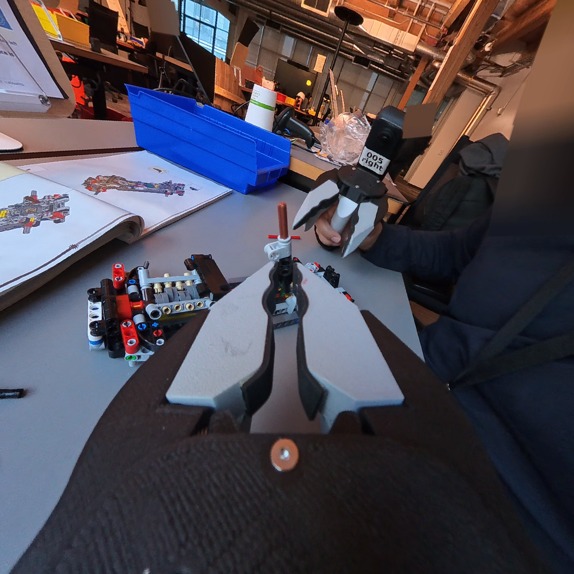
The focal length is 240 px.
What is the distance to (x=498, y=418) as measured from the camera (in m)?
0.216

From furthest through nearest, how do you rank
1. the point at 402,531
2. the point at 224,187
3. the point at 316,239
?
1. the point at 224,187
2. the point at 316,239
3. the point at 402,531

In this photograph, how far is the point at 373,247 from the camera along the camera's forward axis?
16.81 inches

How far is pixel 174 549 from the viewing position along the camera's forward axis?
3.9 cm

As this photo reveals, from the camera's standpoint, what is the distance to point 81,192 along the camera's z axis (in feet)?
0.843

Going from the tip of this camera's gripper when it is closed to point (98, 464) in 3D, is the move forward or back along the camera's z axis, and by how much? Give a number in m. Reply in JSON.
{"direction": "back", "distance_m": 0.101}

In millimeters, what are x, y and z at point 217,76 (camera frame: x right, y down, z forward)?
(-246, -747, 856)

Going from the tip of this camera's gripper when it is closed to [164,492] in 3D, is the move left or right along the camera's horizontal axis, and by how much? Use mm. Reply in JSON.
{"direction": "left", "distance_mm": 23}

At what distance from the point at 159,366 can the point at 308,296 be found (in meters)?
0.060

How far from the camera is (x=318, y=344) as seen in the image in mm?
80

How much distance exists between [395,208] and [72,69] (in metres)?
2.026

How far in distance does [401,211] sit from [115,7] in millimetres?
6260

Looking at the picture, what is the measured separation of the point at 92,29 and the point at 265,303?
4931 mm

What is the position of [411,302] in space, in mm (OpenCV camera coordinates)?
(286, 36, 553)

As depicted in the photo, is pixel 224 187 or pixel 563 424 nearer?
pixel 563 424

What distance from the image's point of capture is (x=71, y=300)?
191 mm

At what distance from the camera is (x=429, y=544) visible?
3.9cm

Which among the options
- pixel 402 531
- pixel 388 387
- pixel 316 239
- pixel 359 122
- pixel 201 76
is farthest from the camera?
pixel 359 122

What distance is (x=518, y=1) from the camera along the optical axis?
3627 millimetres

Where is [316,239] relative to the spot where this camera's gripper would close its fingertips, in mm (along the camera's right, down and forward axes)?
(54, -73, 289)

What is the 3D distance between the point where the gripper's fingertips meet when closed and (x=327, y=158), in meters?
0.760

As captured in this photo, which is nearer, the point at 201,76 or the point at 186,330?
the point at 186,330

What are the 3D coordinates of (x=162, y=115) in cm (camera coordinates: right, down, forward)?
(-23.8, -32.6, 45.8)

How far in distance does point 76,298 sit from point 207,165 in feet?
1.280

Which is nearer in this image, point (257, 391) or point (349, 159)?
point (257, 391)

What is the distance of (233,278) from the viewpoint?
0.843ft
